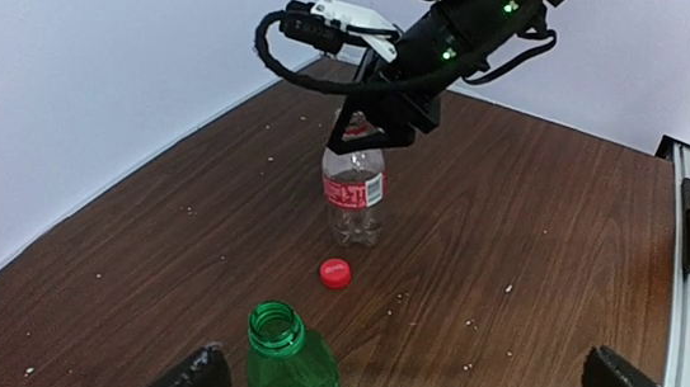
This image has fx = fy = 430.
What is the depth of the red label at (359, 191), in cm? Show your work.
Physical size: about 5.5 cm
Edges: (325, 194), (382, 190)
Apparent size = sqrt((382 - 325)^2 + (194 - 190)^2) = 57 px
Depth = focal length * physical size / apparent size = 430 * 5.5 / 57 = 41.5 cm
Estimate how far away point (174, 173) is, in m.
0.54
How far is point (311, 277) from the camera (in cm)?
42.0
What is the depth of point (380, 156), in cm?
39.8
